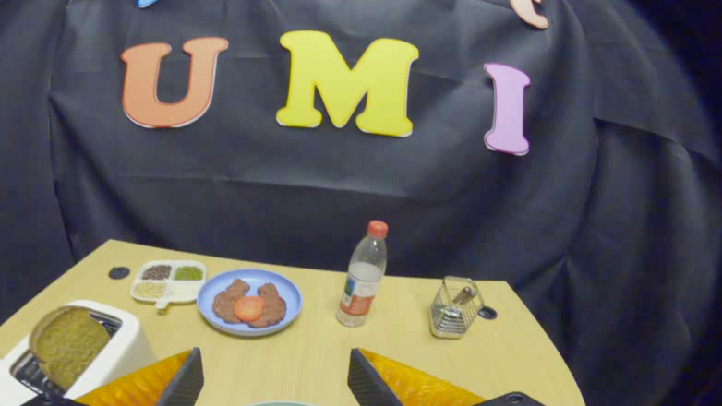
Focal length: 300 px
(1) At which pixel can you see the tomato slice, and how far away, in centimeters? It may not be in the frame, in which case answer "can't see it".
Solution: (247,302), 50 cm
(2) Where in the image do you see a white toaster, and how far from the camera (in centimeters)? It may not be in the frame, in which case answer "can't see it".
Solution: (125,348), 19 cm
